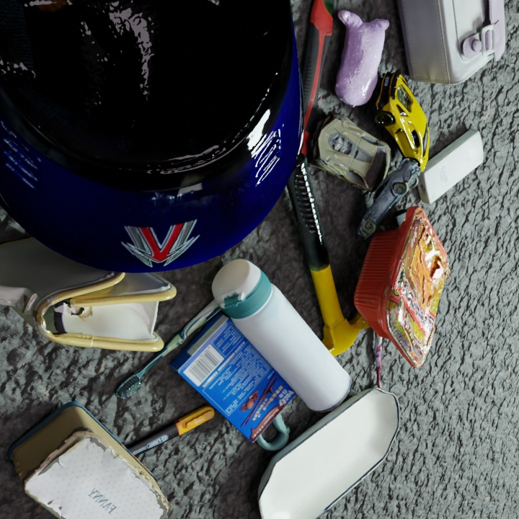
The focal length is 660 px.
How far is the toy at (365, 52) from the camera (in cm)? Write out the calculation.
Opposite edges: (363, 21), (345, 104)
Physical size across the view ~ 10.0 cm
Size in pixels = sqrt((363 - 345)**2 + (104 - 21)**2) = 85 px
Distance = focal length * physical size / size in pixels = 660 * 10.0 / 85 = 77.6 cm
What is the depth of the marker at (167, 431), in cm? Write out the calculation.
Opposite edges: (130, 451), (214, 409)
Physical size across the view ~ 10.9 cm
Size in pixels = sqrt((214 - 130)**2 + (451 - 409)**2) = 94 px
Distance = focal length * physical size / size in pixels = 660 * 10.9 / 94 = 76.5 cm
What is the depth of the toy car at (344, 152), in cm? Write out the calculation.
Opposite edges: (313, 134), (388, 170)
Physical size across the view ~ 10.3 cm
Size in pixels = sqrt((388 - 313)**2 + (170 - 134)**2) = 83 px
Distance = focal length * physical size / size in pixels = 660 * 10.3 / 83 = 81.9 cm
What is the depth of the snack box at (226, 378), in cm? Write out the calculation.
Opposite edges: (193, 338), (276, 416)
Physical size across the view ~ 13.7 cm
Size in pixels = sqrt((276 - 193)**2 + (416 - 338)**2) = 114 px
Distance = focal length * physical size / size in pixels = 660 * 13.7 / 114 = 79.3 cm
